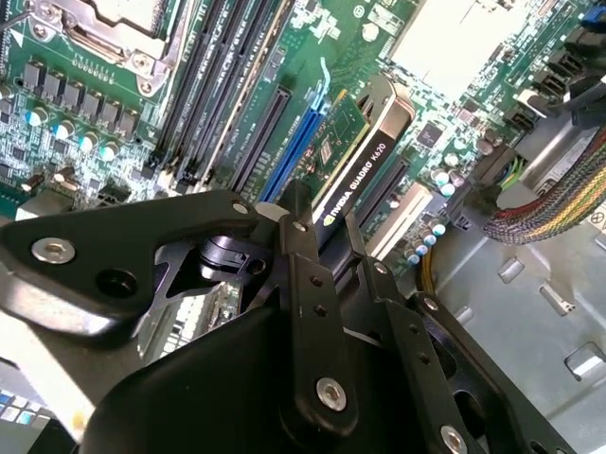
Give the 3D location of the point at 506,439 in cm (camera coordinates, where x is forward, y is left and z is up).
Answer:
(8.1, -4.4, -4.6)

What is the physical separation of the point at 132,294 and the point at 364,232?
0.198 meters

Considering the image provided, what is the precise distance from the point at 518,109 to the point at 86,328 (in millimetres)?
234

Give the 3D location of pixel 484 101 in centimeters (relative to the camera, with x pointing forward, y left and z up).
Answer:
(21.0, -10.3, 7.1)

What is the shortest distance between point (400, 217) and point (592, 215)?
0.095 metres

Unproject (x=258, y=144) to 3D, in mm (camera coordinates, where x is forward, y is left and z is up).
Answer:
(220, 26, 48)

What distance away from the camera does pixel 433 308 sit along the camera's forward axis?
11.7cm

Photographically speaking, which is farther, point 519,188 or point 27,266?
point 519,188

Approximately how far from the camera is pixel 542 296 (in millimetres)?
176

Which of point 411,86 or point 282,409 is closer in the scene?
point 282,409

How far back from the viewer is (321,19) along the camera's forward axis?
0.189 m

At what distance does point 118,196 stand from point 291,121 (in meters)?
0.120

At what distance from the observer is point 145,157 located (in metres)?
0.224

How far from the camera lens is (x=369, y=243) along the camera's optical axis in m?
0.253

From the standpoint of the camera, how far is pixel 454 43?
0.192m

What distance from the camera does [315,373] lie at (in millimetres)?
66

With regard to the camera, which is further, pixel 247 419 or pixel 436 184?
pixel 436 184

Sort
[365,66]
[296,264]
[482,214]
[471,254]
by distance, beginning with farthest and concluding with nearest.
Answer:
[471,254] > [365,66] > [482,214] > [296,264]

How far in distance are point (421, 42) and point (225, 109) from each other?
4.34 inches

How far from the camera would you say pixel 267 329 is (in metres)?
0.080

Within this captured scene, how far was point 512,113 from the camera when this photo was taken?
21.1cm

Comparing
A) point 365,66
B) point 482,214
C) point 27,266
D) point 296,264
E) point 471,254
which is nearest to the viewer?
point 27,266

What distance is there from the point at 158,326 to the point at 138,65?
14.1cm
